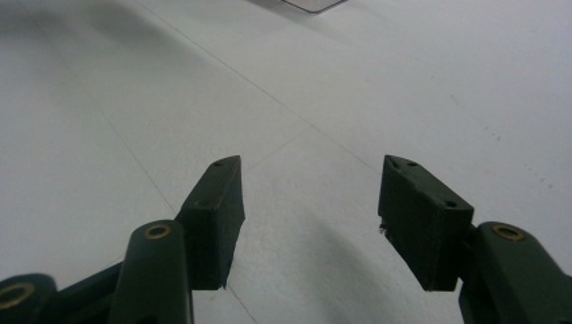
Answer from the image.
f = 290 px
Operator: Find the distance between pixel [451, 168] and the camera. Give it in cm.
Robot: 15.9 cm, roughly.
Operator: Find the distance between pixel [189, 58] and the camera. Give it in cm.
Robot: The camera is 23.3 cm from pixel [189, 58].
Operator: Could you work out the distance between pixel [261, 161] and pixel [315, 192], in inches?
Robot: About 1.4 in.
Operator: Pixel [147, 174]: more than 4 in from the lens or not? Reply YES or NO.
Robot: YES
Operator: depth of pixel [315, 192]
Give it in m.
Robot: Estimated at 0.152 m.
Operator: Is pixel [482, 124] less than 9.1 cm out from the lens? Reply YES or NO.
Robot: NO
